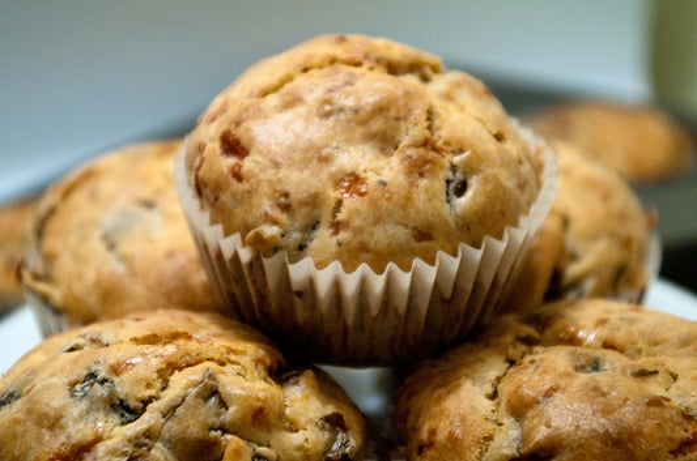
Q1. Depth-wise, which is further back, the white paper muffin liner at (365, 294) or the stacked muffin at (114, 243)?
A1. Looks like the stacked muffin.

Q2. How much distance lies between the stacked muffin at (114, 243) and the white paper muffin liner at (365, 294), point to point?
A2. Straight line: 0.077 metres.

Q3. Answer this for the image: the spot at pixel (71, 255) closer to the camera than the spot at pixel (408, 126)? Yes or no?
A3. No.

